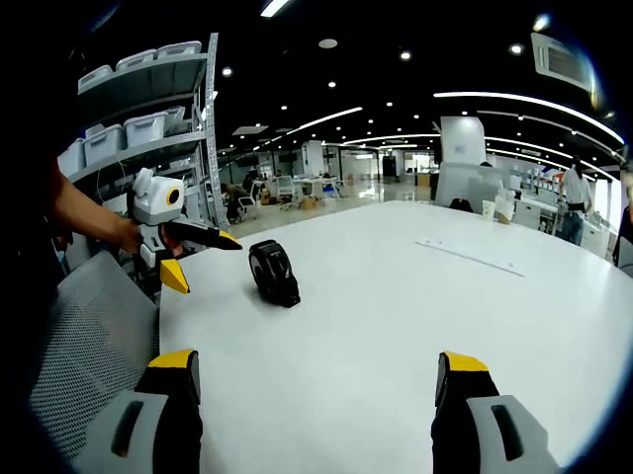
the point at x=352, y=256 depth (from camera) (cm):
44.8
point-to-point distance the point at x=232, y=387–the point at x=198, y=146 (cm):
128.7
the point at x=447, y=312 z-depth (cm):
24.5
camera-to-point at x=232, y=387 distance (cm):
16.9
